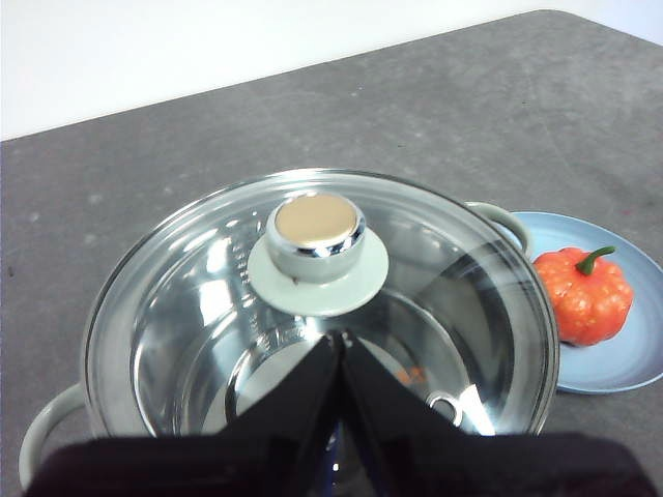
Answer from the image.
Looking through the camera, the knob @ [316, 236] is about 20.9cm away.
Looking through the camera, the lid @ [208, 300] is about 29.4cm away.
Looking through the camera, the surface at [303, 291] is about 21.5cm away.
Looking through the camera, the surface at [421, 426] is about 8.0cm away.
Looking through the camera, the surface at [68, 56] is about 60.1cm away.
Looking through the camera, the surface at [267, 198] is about 33.3cm away.
